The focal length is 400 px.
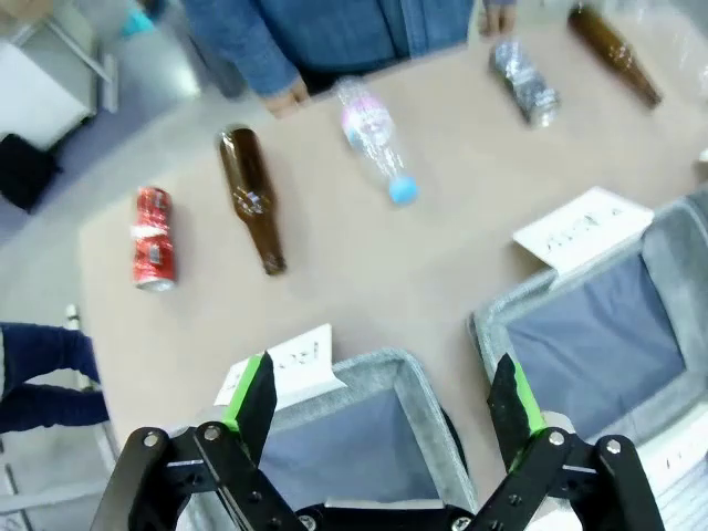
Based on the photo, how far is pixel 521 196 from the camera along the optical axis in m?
0.45

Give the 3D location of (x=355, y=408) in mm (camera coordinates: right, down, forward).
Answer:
(10, 128, 368)

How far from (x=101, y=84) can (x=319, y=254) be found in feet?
6.25

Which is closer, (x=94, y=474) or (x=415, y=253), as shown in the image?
(x=415, y=253)

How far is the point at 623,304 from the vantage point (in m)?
0.36

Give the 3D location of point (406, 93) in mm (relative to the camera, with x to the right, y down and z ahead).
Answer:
(84, -247, 507)

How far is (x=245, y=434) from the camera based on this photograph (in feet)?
0.35

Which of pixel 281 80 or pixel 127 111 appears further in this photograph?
pixel 127 111

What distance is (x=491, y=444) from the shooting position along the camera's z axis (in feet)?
1.24

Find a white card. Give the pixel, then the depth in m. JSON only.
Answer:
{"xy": [581, 227], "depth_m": 0.363}

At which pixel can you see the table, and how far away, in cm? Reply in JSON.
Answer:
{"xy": [365, 278], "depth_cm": 44.9}

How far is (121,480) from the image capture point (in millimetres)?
74

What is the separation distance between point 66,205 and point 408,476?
1.72m

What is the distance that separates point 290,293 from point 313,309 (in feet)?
0.11

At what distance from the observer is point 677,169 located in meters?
0.42

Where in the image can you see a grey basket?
[415, 382]

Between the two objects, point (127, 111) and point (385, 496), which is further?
point (127, 111)

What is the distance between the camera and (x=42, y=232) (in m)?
1.40

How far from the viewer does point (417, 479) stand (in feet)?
1.13

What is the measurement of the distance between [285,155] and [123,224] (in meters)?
0.25
